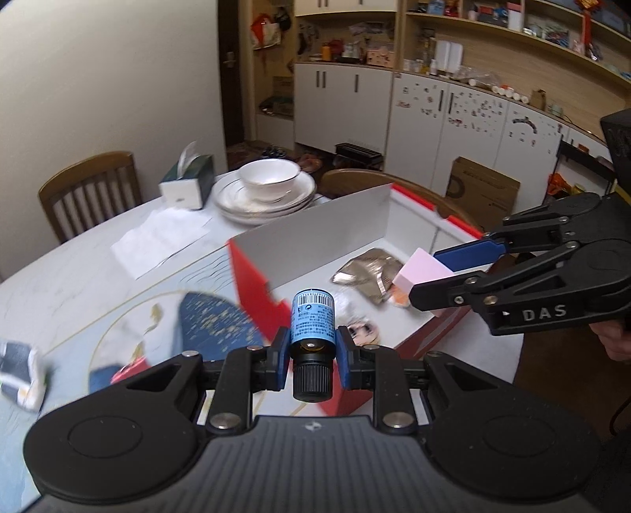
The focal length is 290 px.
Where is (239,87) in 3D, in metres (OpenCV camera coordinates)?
(-0.786, -1.905, 2.742)

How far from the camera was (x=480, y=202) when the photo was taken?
5.182ft

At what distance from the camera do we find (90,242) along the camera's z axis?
499 millimetres

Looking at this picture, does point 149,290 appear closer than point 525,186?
Yes

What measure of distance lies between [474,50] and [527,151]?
0.830 m

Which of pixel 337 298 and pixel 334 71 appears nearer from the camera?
pixel 337 298

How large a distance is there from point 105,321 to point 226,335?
0.653 feet

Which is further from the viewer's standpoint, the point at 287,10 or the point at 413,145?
the point at 287,10

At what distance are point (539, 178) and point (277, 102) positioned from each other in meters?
2.421

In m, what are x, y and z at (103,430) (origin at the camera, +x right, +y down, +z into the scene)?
(-0.047, 0.038, 0.046)

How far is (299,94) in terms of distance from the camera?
2.367m

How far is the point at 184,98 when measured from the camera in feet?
3.581

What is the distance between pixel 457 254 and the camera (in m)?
0.200

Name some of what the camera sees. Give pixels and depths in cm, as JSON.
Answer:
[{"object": "small blue-labelled bottle", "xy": [313, 319], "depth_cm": 14.5}, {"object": "small printed packet", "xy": [364, 331], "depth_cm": 32.3}, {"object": "dark blue cloth", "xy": [213, 319], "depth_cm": 37.3}]

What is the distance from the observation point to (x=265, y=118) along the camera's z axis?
9.330 feet

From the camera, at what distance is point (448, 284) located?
157 mm

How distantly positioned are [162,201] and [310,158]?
219.5 centimetres

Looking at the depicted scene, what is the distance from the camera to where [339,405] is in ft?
0.777
